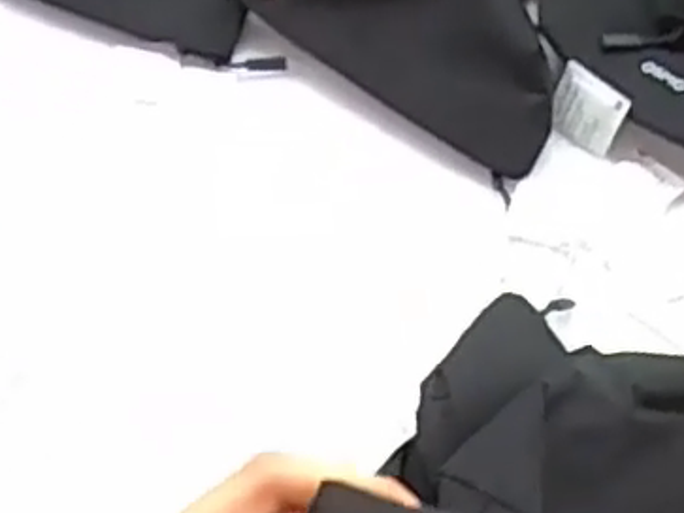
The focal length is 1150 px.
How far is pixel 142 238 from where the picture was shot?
0.685 m

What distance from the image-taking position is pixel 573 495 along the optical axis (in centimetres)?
49.5

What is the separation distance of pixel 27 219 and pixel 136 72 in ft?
0.366

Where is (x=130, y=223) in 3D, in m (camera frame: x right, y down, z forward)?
(-0.122, -0.019, 0.689)

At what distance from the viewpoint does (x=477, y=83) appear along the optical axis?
2.144 ft

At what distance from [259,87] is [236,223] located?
0.280 ft

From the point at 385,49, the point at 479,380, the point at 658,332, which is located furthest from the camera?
the point at 385,49

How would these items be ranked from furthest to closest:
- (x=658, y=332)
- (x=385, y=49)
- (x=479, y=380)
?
1. (x=385, y=49)
2. (x=658, y=332)
3. (x=479, y=380)

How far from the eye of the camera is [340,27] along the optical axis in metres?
0.683

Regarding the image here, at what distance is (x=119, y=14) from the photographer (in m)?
0.727

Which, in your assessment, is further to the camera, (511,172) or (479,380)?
(511,172)

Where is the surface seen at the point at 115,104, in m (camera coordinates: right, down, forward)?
(-0.135, -0.091, 0.716)

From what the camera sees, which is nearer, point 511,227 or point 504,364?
point 504,364

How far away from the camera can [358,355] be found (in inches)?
25.36

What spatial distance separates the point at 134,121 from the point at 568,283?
0.278 metres

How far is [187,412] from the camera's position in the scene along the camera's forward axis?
0.659 m

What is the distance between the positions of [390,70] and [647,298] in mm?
199

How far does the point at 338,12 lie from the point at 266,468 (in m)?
0.437

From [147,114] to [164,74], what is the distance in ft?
0.087

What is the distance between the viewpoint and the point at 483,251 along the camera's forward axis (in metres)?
0.638

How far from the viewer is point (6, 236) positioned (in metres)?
0.683

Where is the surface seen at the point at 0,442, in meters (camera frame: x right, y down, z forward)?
(-0.187, 0.102, 0.653)

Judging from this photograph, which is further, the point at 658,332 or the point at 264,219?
the point at 264,219
